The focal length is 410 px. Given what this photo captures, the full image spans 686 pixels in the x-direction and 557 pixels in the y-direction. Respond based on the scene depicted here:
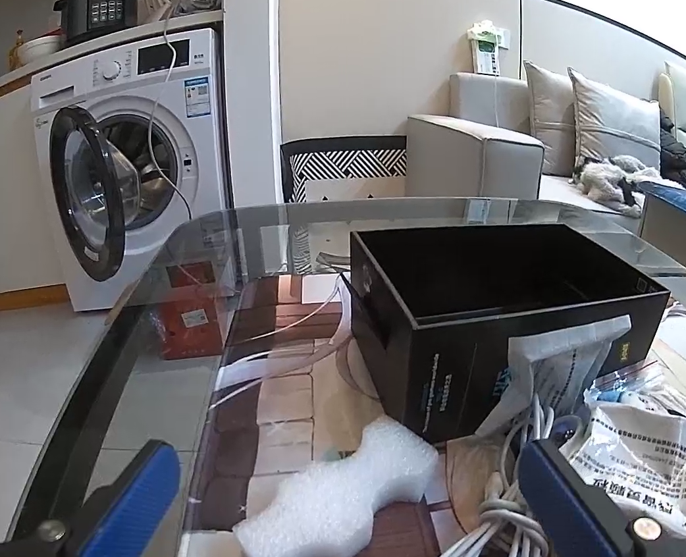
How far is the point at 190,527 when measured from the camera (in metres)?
0.147

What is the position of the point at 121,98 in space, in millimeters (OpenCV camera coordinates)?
(-607, -516, 919)

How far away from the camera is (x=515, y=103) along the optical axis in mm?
1444

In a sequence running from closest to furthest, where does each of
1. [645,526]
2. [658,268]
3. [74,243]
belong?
[645,526] → [658,268] → [74,243]

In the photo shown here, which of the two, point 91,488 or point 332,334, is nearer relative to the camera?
point 91,488

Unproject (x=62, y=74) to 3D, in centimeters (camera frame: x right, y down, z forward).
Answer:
(-80.8, -62.4, 85.4)

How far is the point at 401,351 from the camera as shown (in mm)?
174

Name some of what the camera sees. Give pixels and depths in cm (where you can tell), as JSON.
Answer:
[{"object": "round glass table", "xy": [141, 309]}, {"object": "sofa", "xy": [507, 151], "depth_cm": 91.8}, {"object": "patterned chair", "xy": [346, 164], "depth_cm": 163.6}, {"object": "open black box", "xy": [511, 309]}]

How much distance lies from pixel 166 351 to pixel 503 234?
26.0cm

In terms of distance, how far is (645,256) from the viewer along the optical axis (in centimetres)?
44.6

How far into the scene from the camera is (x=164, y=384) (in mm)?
242

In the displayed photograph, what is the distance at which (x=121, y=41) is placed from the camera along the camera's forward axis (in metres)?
0.890

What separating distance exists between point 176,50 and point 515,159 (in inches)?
36.73

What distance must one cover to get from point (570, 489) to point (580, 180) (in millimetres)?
1349

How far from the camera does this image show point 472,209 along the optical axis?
0.609 meters

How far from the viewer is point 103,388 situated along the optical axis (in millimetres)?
240

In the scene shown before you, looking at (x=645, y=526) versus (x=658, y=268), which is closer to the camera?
(x=645, y=526)
